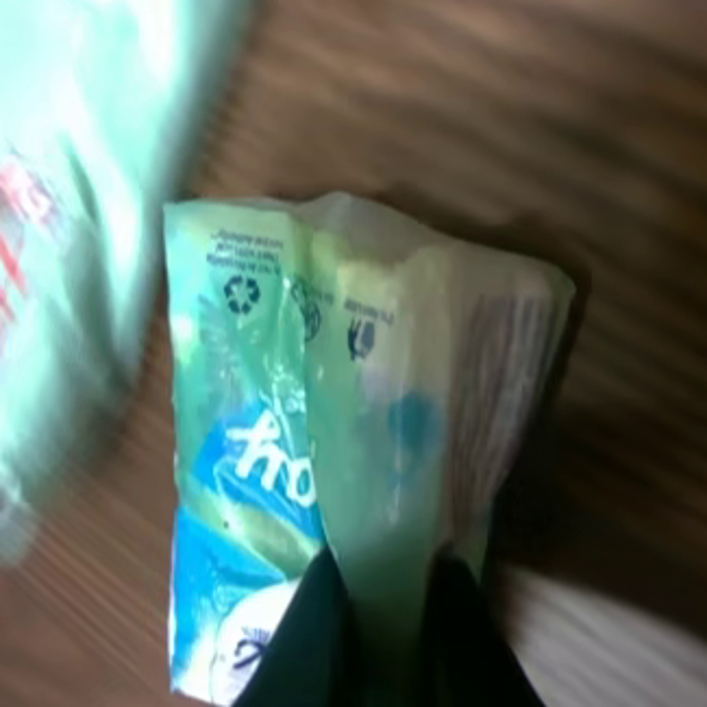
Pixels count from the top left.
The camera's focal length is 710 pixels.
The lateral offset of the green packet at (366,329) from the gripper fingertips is 0.5 cm to the left.
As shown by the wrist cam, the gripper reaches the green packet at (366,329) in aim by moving up.
